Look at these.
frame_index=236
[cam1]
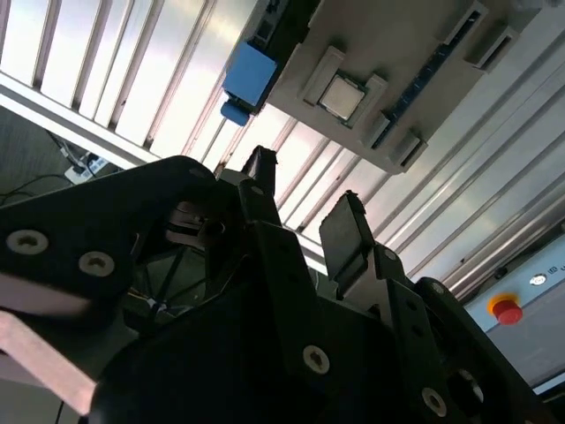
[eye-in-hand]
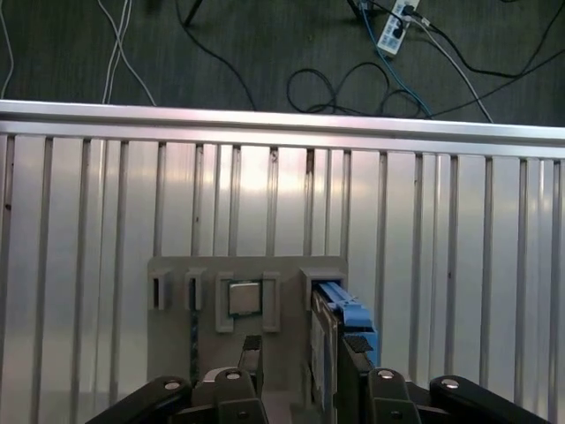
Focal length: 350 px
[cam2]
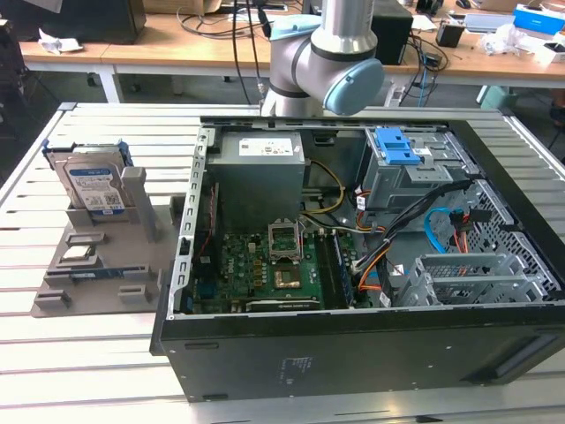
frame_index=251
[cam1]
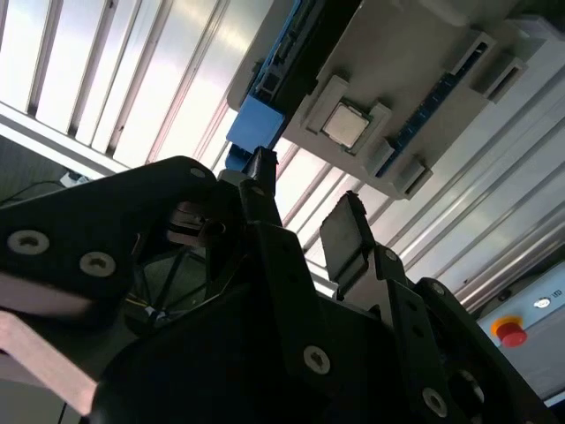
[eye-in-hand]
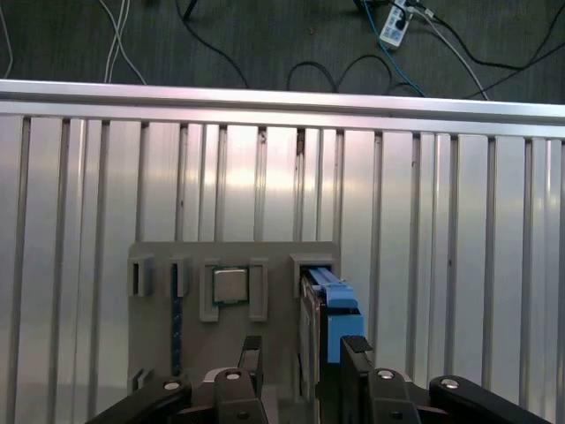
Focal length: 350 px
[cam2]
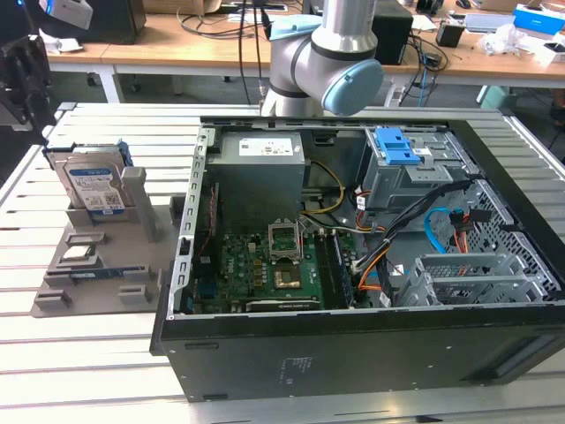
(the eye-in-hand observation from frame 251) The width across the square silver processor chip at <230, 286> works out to 3.2 centimeters.
